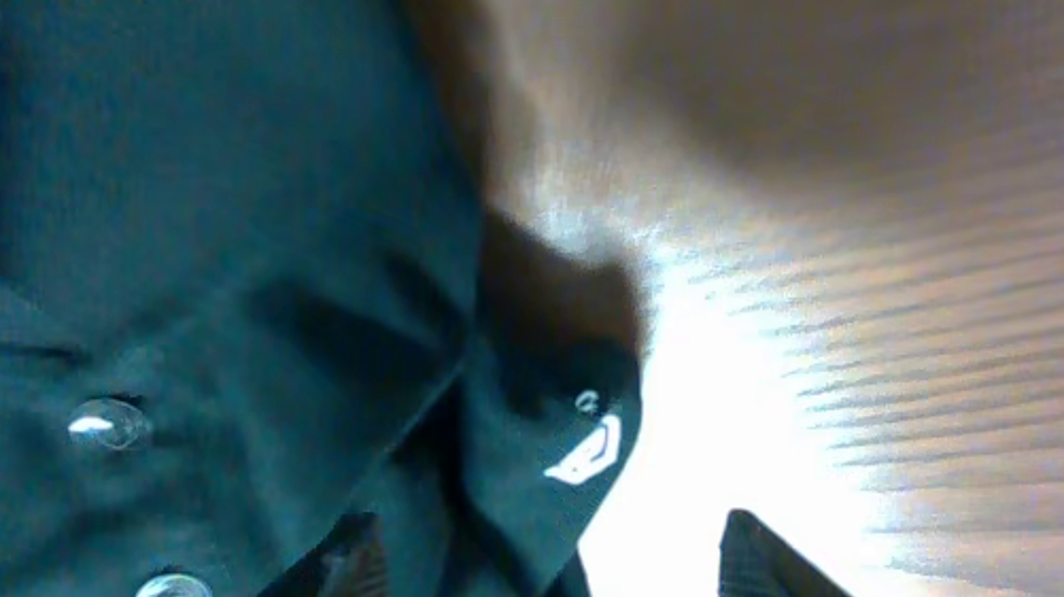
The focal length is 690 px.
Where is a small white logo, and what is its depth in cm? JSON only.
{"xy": [593, 455], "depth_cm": 14.3}
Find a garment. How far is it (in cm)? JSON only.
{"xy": [207, 381], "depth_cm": 13.3}
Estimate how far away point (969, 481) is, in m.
0.159
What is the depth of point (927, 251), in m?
0.148
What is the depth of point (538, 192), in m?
0.161
